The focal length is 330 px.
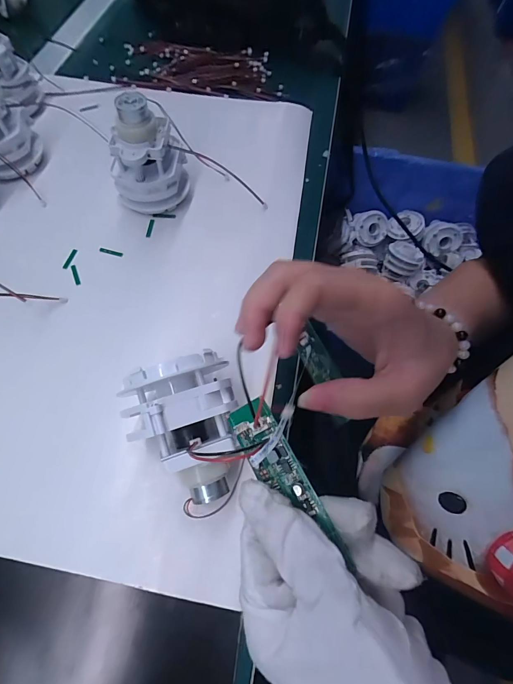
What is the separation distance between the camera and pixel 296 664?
0.397ft

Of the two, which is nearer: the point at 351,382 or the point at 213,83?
the point at 351,382

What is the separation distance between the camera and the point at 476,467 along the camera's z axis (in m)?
0.229

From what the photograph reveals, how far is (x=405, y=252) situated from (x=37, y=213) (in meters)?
0.637

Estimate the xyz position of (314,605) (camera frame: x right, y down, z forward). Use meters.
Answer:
(0.021, 0.099, 0.126)

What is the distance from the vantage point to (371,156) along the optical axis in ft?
2.184

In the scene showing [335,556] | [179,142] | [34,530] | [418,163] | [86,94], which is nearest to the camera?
[335,556]

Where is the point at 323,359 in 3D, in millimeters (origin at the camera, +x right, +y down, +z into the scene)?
(42, 11, 218)

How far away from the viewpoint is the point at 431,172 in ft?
2.230

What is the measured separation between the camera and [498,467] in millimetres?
220

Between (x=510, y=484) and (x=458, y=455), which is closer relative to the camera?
(x=510, y=484)

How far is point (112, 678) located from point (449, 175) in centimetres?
85.5

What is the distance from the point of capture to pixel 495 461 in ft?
0.727

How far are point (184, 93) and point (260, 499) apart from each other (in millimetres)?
447

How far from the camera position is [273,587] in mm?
138

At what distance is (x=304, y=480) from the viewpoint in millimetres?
153

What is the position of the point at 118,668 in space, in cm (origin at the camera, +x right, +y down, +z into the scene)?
(-7.4, 17.3, 16.9)

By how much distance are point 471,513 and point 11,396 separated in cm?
33.7

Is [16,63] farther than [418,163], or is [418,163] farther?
[418,163]

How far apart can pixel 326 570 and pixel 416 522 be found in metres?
0.162

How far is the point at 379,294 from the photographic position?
0.492 ft

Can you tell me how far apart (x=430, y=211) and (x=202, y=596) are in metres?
0.803

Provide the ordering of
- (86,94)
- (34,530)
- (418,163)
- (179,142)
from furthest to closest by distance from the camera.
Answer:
(418,163) > (86,94) > (179,142) > (34,530)
